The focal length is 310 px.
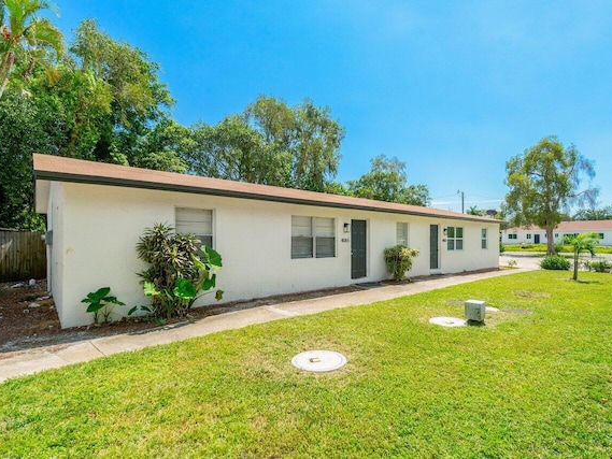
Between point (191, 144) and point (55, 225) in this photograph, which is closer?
point (55, 225)

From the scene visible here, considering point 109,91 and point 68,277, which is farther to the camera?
point 109,91

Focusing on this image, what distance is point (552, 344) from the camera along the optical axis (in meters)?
4.36

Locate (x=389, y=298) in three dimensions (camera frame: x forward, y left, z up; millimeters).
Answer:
(7798, -2145, -1753)

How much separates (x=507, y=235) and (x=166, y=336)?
206ft

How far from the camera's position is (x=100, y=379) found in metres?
3.41

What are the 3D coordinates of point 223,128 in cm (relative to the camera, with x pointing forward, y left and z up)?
(2177, 575, 705)

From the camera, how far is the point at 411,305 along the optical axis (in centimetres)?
685

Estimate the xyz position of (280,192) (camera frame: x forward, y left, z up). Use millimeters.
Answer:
(8670, 710, 1022)

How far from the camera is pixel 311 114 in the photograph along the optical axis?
2525 centimetres

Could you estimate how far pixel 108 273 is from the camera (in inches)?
223

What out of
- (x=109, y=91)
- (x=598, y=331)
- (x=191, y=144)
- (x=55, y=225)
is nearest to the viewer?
(x=598, y=331)

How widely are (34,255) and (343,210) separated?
10.9 metres

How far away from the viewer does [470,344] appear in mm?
4389

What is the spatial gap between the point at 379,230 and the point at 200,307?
6293mm

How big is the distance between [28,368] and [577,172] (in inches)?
1567

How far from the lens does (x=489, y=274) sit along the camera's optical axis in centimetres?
1322

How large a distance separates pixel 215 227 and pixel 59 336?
319 centimetres

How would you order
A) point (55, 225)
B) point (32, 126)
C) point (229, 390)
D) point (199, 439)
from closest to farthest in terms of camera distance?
1. point (199, 439)
2. point (229, 390)
3. point (55, 225)
4. point (32, 126)

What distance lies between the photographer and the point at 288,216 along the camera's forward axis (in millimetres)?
8192

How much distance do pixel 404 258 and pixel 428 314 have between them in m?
4.30

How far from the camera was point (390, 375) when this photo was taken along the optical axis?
135 inches

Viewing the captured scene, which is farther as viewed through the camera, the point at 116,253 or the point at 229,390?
the point at 116,253
